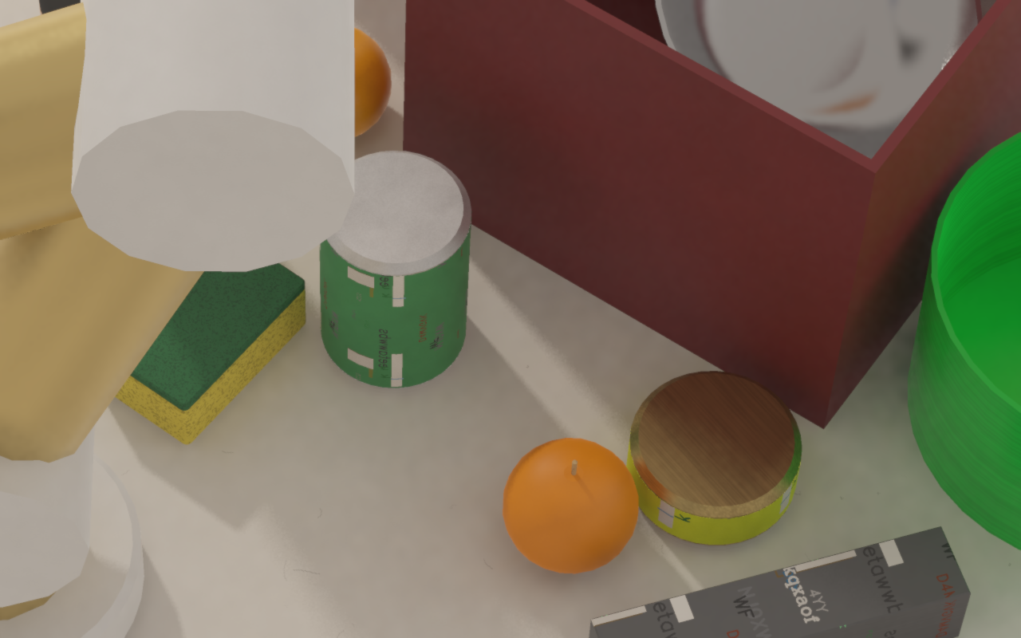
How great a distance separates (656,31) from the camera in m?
1.993

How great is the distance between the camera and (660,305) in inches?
73.57

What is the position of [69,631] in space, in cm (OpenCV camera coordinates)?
(-20.8, 14.7, 174.1)

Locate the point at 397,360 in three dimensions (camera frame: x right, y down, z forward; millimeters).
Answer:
(-56, 21, 1838)

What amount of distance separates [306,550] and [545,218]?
8.36 inches

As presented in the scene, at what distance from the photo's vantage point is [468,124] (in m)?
1.854

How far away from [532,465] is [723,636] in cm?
12.5

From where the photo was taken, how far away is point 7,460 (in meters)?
1.620

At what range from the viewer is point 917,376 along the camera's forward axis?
183.4cm

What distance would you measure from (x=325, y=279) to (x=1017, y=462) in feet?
1.142

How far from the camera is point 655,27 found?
1.995 metres

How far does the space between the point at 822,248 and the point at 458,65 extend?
210mm

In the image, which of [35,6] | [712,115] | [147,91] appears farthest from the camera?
[35,6]

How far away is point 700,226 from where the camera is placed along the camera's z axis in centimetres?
179.5

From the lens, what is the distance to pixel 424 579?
5.918ft

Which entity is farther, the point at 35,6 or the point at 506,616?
the point at 35,6

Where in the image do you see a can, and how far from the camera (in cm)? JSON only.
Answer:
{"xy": [714, 458], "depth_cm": 180.7}
